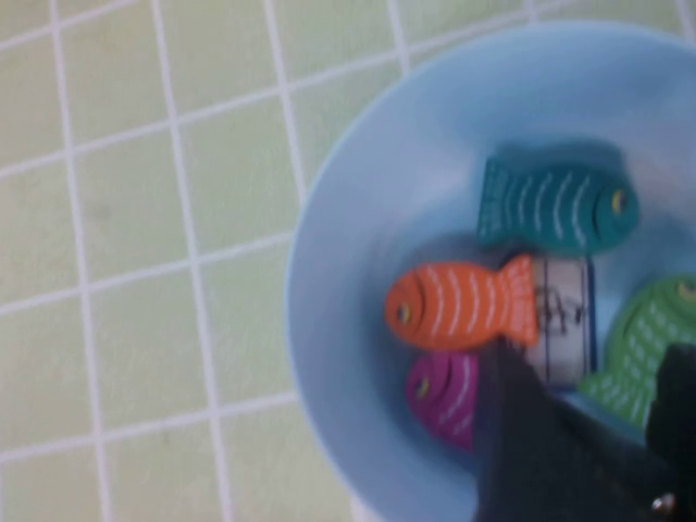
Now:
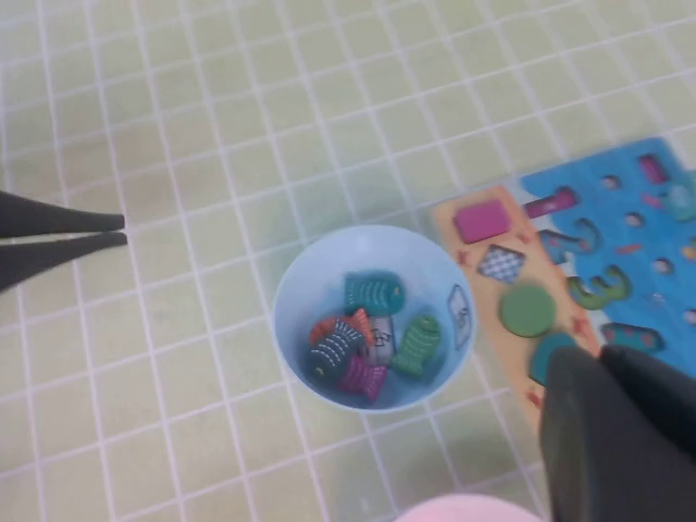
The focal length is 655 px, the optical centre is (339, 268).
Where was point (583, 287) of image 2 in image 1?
out of view
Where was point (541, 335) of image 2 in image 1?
out of view
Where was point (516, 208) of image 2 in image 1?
out of view
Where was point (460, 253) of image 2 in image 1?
out of view
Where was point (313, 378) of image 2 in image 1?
[388, 412]
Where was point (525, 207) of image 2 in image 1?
out of view
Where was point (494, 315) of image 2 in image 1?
out of view
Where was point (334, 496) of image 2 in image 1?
out of view
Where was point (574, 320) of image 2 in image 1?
out of view
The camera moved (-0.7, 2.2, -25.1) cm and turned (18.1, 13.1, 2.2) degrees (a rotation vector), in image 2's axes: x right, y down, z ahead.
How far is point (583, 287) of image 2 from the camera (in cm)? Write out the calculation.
In image 1: out of view, so can't triangulate
Estimated depth ≈ 44.5 cm
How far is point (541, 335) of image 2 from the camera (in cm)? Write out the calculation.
In image 1: out of view, so can't triangulate
Estimated depth ≈ 43.0 cm
